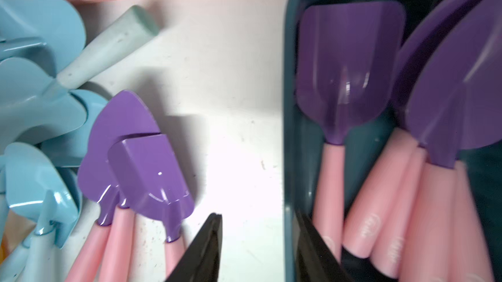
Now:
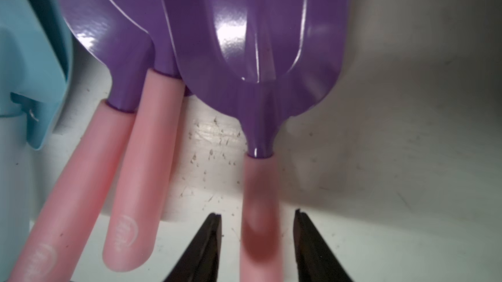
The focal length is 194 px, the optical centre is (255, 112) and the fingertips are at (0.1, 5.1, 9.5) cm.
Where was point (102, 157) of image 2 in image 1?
[94, 251]
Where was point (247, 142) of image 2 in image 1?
[165, 233]
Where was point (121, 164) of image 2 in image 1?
[105, 252]
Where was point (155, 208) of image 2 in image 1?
[122, 277]
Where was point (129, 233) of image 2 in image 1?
out of view
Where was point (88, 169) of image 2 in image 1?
[87, 258]
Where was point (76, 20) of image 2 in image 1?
[85, 185]
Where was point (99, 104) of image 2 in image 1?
[93, 224]
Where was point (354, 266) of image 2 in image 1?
out of view
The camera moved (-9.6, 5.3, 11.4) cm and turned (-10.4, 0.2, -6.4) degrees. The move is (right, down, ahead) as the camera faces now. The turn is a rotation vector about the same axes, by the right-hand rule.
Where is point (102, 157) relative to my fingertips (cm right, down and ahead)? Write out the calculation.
Same point in image 1: (94, 251)
Lens distortion: small, but non-square pixels can throw off triangulation
Estimated depth ≈ 9.6 cm
Right of the camera = (x - centre x) × depth / focal length = (102 - 255) × 9.6 / 194 = -7.6 cm
Down from the camera = (y - centre y) × depth / focal length = (157 - 112) × 9.6 / 194 = 2.2 cm
Offset = (right, down, depth) - fingertips = (-7.6, 2.2, 9.6) - (0.1, 5.1, 9.5) = (-7.7, -2.9, 0.1) cm
Between the fingers? no
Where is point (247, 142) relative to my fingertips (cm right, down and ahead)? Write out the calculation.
Same point in image 1: (165, 233)
Lens distortion: small
Without the rotation = (165, 233) rotated by (10.4, -0.2, 6.4) degrees = (162, 179)
Disparity in x = 162 - 247 = -85 px
Pixels from centre = 162 - 255 = -93 px
Depth = (focal length × move right - pixels from centre × move ahead) / disparity = (194 × (-9.6) - (-93) × 11.4) / (-85) = (-1862.4 - (-1060.2)) / (-85) = -802.2 / (-85) = 9.4 cm
Right of the camera = (x - centre x) × depth / focal length = (247 - 255) × 9.4 / 194 = -0.4 cm
Down from the camera = (y - centre y) × depth / focal length = (142 - 112) × 9.4 / 194 = 1.5 cm
Offset = (right, down, depth) - fingertips = (-0.4, 1.5, 9.4) - (0.1, 5.1, 9.5) = (-0.5, -3.6, -0.1) cm
Between the fingers? no
